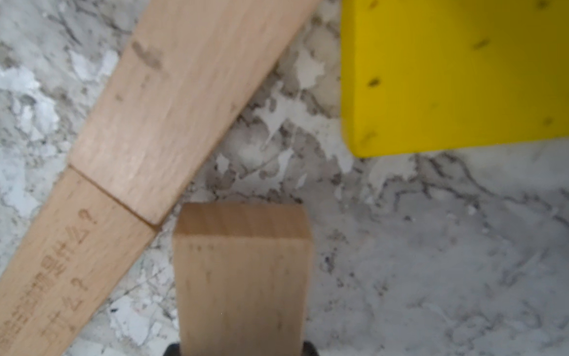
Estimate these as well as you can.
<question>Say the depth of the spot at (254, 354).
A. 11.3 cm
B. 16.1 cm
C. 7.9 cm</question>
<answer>C</answer>
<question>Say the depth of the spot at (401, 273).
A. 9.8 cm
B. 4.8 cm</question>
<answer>A</answer>
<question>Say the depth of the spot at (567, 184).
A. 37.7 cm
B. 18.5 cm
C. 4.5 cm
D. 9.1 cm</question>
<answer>D</answer>
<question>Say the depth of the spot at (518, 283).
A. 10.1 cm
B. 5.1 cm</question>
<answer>A</answer>
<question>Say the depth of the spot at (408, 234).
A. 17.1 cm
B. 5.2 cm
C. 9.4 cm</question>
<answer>C</answer>
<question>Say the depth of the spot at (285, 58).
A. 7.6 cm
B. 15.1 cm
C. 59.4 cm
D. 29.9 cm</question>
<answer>A</answer>
